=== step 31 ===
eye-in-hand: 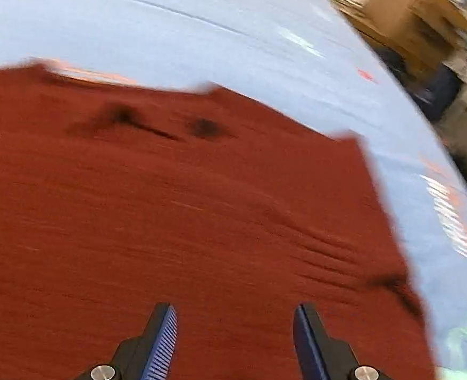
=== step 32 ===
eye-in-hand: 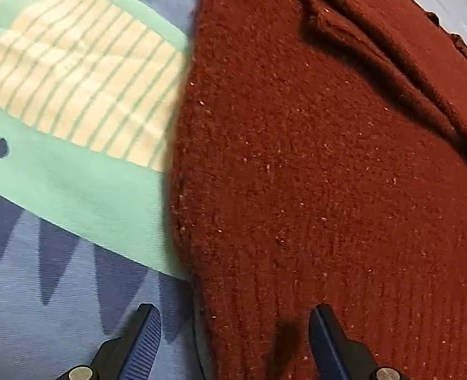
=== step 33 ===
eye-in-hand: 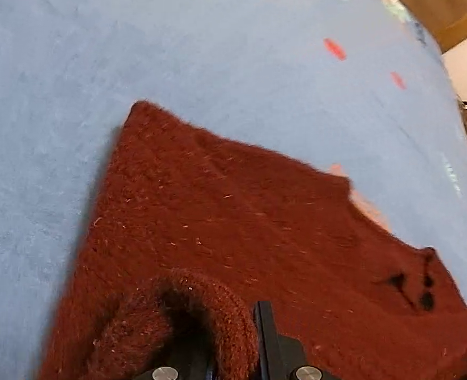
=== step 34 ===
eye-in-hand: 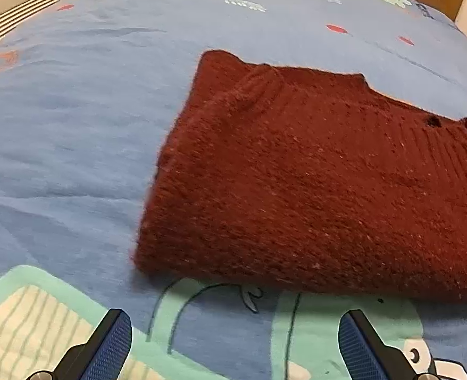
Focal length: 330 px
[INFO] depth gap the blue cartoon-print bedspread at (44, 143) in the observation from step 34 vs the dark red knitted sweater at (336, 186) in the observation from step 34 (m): 0.06
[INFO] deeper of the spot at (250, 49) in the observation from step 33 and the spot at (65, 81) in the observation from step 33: spot at (250, 49) in the observation from step 33
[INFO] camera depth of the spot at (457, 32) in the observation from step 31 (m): 1.38
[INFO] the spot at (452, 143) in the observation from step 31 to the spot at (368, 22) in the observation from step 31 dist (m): 0.83
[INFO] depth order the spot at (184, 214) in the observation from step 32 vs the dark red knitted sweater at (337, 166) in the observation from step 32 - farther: dark red knitted sweater at (337, 166) in the observation from step 32
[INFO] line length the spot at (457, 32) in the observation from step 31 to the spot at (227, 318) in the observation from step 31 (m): 2.00
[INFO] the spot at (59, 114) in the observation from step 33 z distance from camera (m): 0.23
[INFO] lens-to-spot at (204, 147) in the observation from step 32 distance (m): 0.13
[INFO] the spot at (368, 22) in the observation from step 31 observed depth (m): 1.63
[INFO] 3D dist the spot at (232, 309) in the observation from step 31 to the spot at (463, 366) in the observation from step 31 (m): 0.32
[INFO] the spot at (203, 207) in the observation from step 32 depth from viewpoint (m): 0.12
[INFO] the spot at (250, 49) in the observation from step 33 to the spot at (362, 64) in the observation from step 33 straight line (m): 0.32
